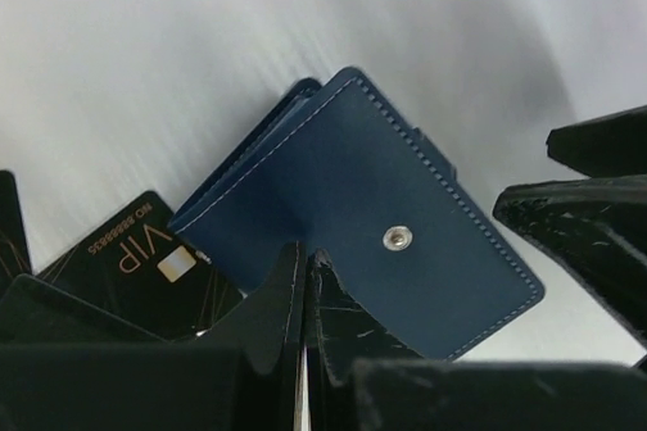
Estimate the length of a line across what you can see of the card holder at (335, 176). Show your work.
Real span ≈ 10.7 cm
Edges: (250, 135), (465, 350)
Span in pixels = √((465 − 250)² + (350 − 135)²) = 304 px
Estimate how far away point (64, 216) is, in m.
0.164
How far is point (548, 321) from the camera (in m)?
0.227
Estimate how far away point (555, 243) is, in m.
0.165
